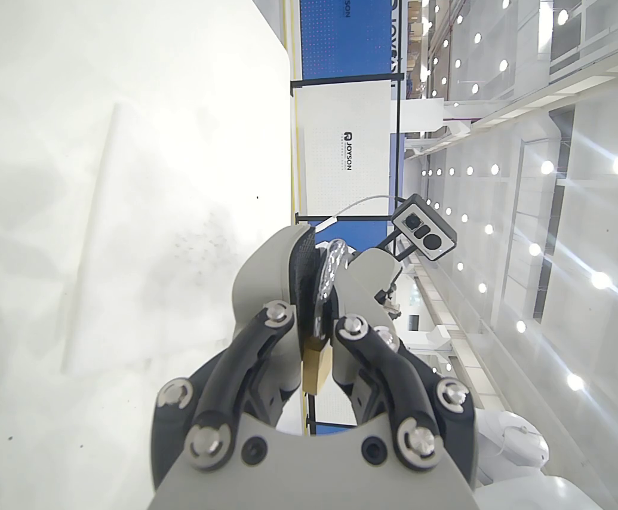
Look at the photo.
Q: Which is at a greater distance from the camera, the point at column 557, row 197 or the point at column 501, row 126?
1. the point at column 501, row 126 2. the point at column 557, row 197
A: 1.
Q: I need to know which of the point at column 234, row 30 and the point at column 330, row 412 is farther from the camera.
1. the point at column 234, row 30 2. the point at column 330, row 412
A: 2.
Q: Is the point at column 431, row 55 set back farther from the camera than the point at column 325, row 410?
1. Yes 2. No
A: 1.
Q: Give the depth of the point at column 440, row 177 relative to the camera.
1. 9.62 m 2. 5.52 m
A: 1.
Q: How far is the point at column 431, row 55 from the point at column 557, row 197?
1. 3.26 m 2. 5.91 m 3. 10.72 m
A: 2.
